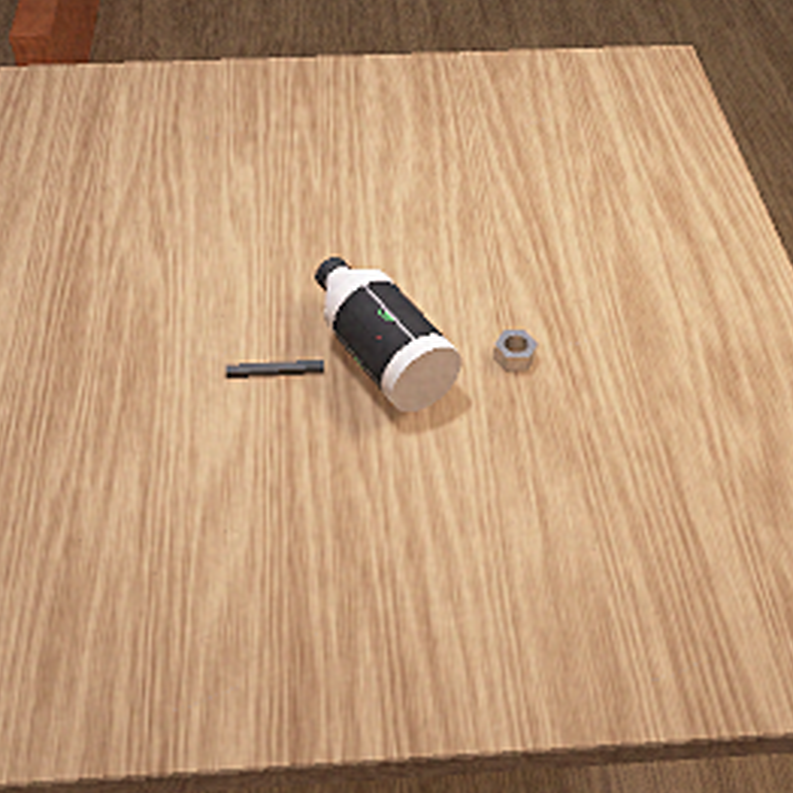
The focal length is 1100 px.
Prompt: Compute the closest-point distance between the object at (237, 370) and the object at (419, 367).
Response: 2.0 centimetres

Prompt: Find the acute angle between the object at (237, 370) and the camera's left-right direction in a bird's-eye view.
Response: 5°

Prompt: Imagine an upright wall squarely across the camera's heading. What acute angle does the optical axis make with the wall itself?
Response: 42°

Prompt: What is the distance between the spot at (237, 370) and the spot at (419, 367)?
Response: 16.0 centimetres

